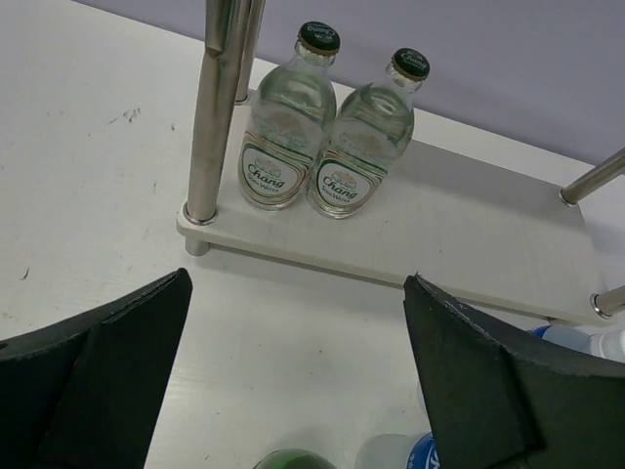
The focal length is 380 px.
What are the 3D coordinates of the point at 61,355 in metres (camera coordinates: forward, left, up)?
(0.073, 0.049, -0.023)

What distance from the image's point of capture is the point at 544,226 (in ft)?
1.57

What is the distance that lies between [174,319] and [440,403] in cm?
9.0

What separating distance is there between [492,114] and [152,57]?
51.7 centimetres

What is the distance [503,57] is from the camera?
52.9cm

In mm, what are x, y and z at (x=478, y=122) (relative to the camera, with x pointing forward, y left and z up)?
(629, -276, 189)

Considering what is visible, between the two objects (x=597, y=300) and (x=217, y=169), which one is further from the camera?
(x=597, y=300)

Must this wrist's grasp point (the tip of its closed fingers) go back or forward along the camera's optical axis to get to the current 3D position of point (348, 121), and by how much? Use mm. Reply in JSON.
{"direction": "forward", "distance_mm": 151}

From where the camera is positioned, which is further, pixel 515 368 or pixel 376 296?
pixel 376 296

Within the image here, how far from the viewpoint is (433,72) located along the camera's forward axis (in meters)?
0.56

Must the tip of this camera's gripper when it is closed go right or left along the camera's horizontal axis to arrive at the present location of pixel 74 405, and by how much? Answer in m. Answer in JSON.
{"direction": "left", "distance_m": 0.043}

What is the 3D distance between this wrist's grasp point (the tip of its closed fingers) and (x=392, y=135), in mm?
192

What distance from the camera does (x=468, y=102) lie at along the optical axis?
597mm

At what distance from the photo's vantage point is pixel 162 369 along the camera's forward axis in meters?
0.12

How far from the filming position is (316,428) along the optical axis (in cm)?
34.6

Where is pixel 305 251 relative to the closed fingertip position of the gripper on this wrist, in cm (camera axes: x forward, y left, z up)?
(20.9, 0.0, 0.4)

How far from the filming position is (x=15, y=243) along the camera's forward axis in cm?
34.3

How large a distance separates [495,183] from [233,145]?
0.33m

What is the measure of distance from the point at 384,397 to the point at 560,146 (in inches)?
22.18

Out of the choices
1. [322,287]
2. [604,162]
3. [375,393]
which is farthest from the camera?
[604,162]

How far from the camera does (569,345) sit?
0.871 feet

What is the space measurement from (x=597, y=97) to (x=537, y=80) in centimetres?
10.9

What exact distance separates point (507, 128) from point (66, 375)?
2.324ft

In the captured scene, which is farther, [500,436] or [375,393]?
[375,393]

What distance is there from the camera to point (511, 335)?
0.09m

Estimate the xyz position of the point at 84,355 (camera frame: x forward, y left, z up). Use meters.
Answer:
(0.081, 0.048, -0.025)

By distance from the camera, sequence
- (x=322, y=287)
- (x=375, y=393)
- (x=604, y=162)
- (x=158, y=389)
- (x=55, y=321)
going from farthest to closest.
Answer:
1. (x=604, y=162)
2. (x=322, y=287)
3. (x=375, y=393)
4. (x=55, y=321)
5. (x=158, y=389)
